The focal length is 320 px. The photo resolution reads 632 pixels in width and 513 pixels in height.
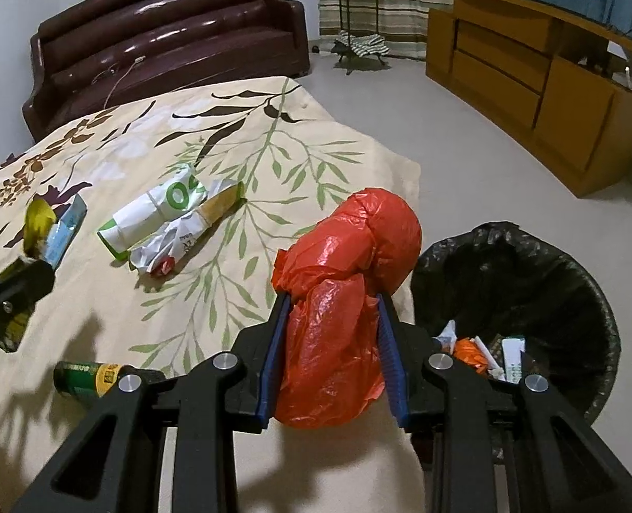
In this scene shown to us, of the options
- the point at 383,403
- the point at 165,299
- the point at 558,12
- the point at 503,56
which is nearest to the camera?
the point at 383,403

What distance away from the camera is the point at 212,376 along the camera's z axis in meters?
0.07

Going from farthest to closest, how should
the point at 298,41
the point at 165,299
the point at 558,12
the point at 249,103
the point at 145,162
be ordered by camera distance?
the point at 298,41 → the point at 558,12 → the point at 249,103 → the point at 145,162 → the point at 165,299

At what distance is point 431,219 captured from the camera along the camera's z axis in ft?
3.31

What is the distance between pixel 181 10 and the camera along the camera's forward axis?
5.348 feet

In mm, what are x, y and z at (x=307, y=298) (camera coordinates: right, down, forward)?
(-3, 14, 104)

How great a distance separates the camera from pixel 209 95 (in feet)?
1.36

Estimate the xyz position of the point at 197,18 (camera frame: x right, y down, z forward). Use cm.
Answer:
(-88.5, -165.6, 171.2)

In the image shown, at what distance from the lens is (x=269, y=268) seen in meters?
0.18

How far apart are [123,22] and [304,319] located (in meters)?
2.51

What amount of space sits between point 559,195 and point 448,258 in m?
1.10

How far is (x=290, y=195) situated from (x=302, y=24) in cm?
202.0

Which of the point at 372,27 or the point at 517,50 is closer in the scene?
the point at 517,50

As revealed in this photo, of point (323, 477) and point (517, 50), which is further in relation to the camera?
point (517, 50)

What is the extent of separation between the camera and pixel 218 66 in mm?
1593

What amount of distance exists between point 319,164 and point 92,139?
39.2 cm

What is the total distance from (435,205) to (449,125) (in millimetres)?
622

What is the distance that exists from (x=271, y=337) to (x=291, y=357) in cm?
1.0

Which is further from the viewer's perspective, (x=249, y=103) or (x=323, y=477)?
(x=249, y=103)

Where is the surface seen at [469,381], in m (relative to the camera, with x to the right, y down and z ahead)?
(0.037, 0.032, 0.069)

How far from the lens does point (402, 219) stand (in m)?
0.12

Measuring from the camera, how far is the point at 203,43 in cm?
168.3

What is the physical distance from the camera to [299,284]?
107 mm
